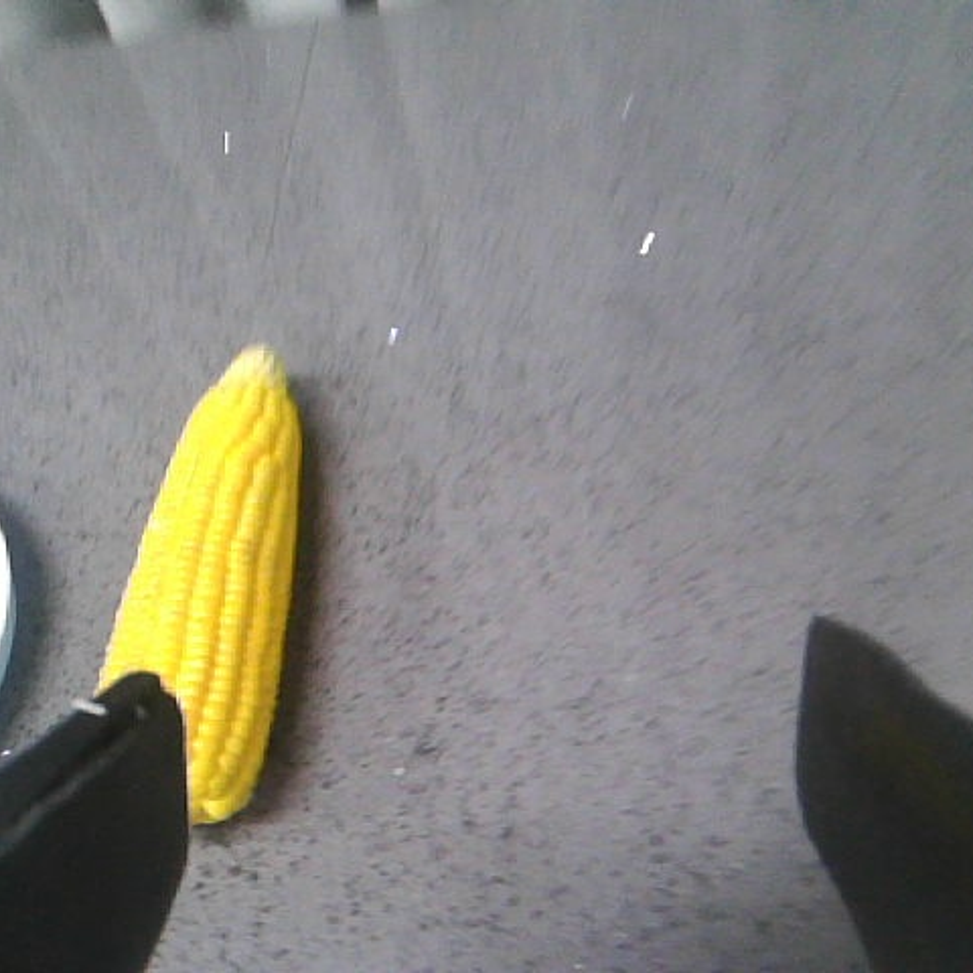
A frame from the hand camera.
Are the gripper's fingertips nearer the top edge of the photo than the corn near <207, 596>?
No.
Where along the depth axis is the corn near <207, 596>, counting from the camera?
29.8 cm, roughly.
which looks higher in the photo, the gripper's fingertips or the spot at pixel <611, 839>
In the photo, the gripper's fingertips appear higher than the spot at pixel <611, 839>.
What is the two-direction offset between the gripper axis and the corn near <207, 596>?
It's 8.5 cm to the left and 7.1 cm down in the gripper's frame.
